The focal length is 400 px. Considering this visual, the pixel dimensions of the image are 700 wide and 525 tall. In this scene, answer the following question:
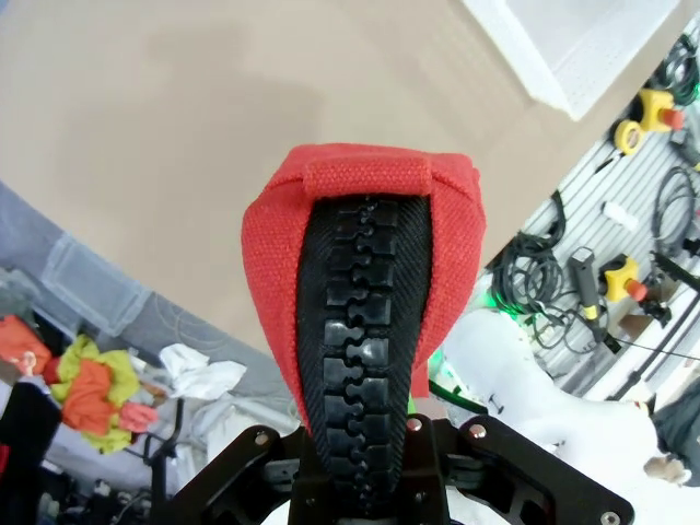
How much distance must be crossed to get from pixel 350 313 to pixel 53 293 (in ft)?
5.095

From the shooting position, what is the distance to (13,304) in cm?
101.6

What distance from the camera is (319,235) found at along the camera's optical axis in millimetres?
85

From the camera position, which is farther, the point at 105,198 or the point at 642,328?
the point at 642,328

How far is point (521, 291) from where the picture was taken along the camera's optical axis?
0.671m

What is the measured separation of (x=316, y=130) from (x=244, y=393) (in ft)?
4.814

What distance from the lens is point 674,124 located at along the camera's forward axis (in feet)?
1.630

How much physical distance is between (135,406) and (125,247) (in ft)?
4.021

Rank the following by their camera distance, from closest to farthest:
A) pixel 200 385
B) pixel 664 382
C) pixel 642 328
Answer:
pixel 642 328 < pixel 664 382 < pixel 200 385

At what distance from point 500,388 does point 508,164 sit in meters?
0.340

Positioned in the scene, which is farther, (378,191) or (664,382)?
(664,382)

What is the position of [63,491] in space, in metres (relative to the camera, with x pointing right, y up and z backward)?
(-1.680, -1.296, -1.607)

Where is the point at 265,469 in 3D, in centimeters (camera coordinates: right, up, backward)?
(-2.3, -5.3, -9.5)

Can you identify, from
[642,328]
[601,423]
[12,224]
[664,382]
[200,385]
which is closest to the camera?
[601,423]

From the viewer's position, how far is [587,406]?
47.2 cm

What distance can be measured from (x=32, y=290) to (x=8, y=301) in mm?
114

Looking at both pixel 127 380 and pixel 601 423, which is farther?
pixel 127 380

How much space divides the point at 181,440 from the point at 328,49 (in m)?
1.834

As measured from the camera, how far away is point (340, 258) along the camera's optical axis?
7.9 centimetres

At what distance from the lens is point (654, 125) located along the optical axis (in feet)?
1.757

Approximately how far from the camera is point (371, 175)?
8.6cm

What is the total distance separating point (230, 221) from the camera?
1.213 ft

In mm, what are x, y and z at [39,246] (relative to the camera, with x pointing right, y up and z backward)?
(-1126, 83, -1120)
